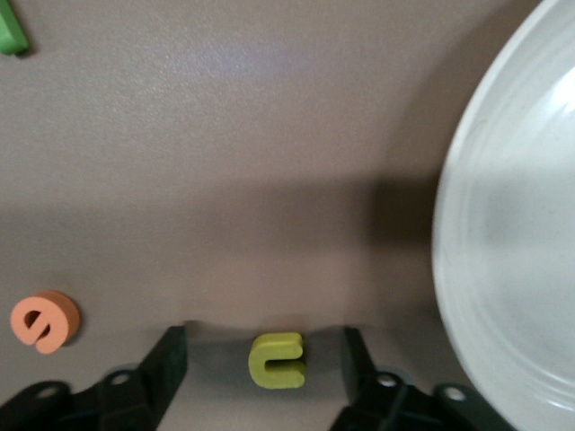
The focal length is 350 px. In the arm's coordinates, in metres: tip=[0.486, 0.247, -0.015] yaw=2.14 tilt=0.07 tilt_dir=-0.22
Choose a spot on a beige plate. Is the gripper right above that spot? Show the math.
Beige plate: at (512, 269)
Going straight down, the gripper lands at: (266, 343)
Gap right in the image: about 0.101 m
Gap up in the image: about 0.041 m
Image right, in the arm's axes = (cos(yaw), sin(yaw)) = (cos(2.14), sin(2.14)) = (-0.539, 0.842)
Image up, in the arm's axes = (-sin(yaw), cos(yaw)) = (-0.842, -0.539)
Move = gap right * image right + gap up * image up = 0.101 * (-0.539, 0.842) + 0.041 * (-0.842, -0.539) = (-0.089, 0.063) m
Goal = tip + move = (0.486, 0.247) + (-0.089, 0.063) = (0.397, 0.310) m
Length of the move = sqrt((-0.089)^2 + 0.063^2) = 0.109 m
Lined up (within 0.02 m)? 0.109 >= 0.02, so no
